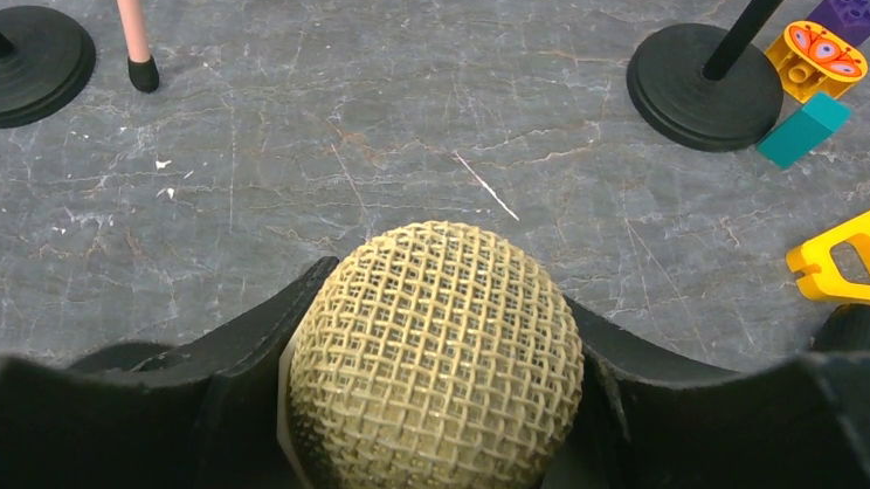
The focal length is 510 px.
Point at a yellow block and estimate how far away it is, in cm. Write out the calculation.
Pixel: (820, 62)
Opposite edges: (781, 35), (845, 91)
Apparent size = sqrt((845 - 781)^2 + (91 - 35)^2) = 85 px
Physical size: about 6.2 cm
Distance from the camera = focal length * physical size / apparent size = 510 * 6.2 / 85 = 37.2 cm
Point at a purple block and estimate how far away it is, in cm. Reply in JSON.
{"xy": [847, 14], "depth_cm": 37.8}
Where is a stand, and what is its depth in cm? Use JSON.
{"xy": [14, 64], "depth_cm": 36.9}
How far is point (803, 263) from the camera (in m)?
0.323
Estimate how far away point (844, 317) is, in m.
0.292
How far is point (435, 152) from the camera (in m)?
0.366
